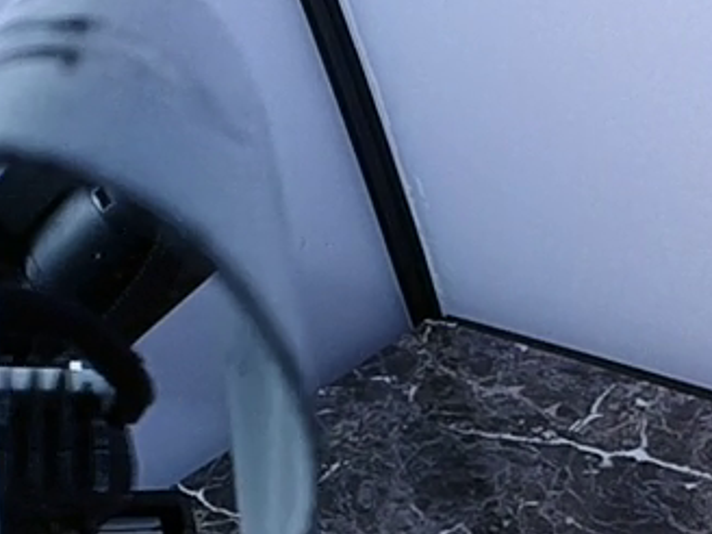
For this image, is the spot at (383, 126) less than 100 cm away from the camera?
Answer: yes
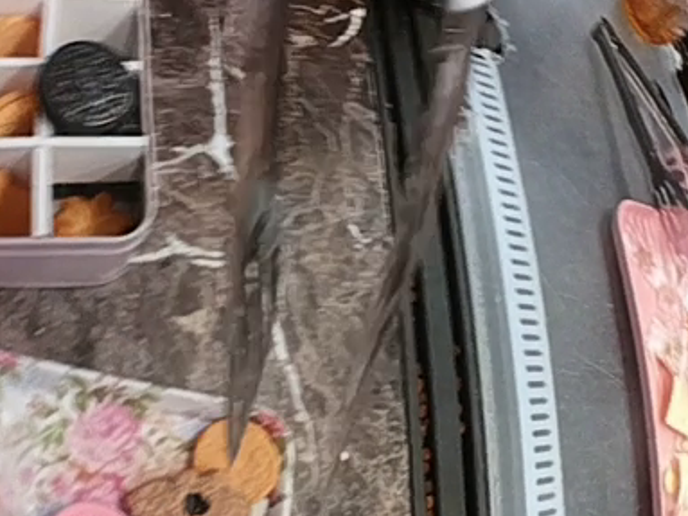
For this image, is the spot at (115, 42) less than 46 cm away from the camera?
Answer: yes
